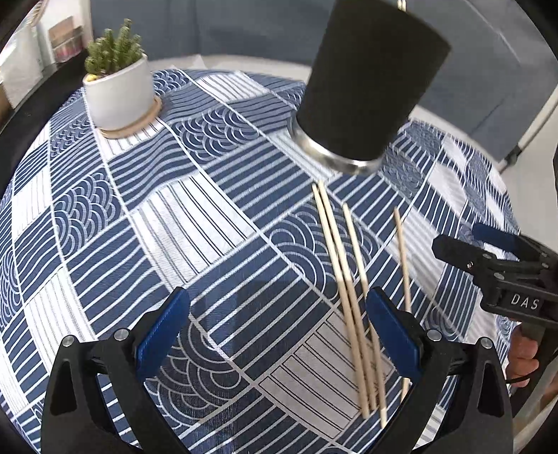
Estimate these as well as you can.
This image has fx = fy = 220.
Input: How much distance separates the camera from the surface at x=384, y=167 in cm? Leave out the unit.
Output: 22.5
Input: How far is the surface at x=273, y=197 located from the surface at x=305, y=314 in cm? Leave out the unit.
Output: 9.1
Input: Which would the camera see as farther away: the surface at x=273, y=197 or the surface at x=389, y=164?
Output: surface at x=389, y=164
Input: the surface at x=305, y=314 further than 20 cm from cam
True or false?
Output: false
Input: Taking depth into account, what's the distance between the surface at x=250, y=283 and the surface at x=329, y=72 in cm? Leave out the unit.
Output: 17.2
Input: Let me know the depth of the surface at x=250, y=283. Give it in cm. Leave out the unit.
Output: 13.8
